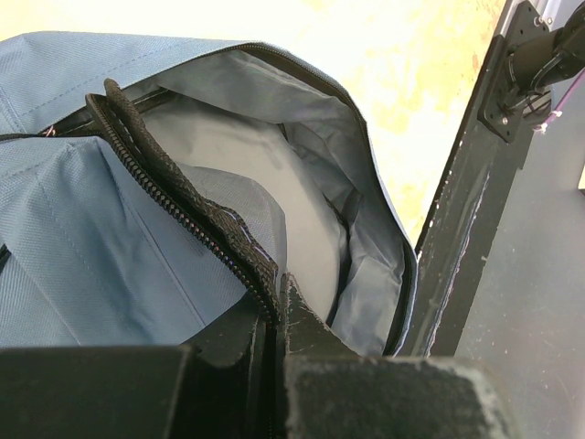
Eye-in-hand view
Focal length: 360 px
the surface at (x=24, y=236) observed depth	17.9 cm
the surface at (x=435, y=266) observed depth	43.0 cm
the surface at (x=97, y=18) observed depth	26.3 cm
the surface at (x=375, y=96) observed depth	38.7 cm
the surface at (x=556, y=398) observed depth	55.5 cm
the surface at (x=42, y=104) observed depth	19.7 cm
